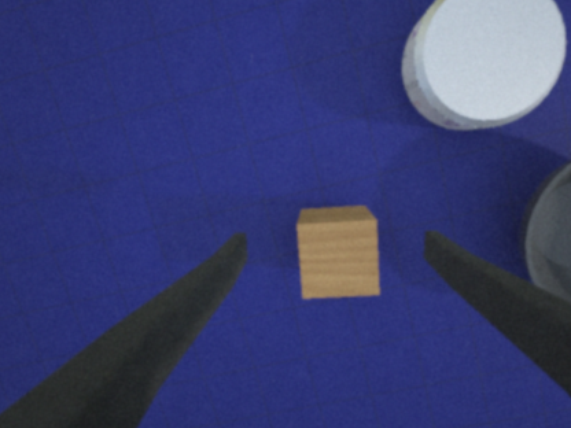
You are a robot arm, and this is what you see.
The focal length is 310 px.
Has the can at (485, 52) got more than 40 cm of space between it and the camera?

no

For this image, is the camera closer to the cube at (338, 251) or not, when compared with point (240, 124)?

yes

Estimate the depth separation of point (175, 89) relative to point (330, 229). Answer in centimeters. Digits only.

3.9

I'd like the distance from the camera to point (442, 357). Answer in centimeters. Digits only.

24.3

